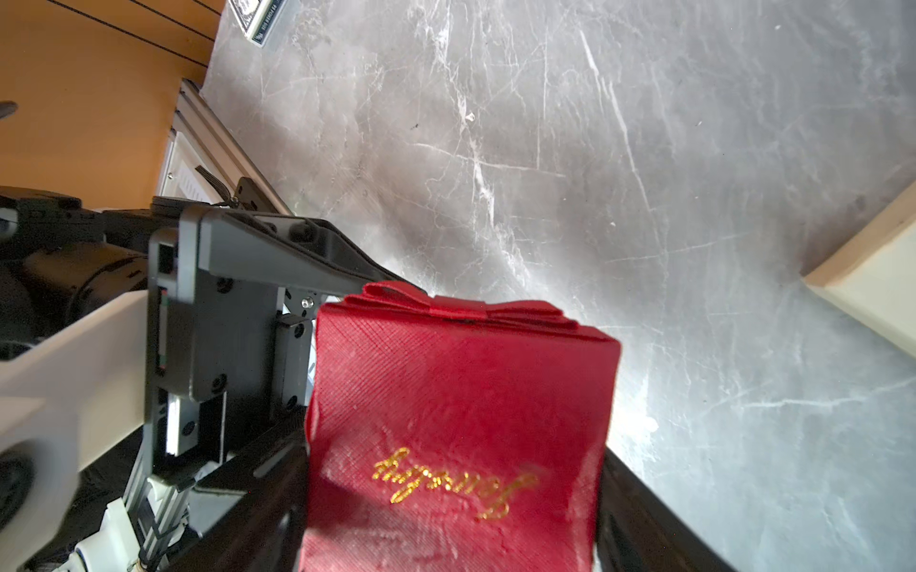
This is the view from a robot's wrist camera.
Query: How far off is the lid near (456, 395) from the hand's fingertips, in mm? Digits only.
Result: 23
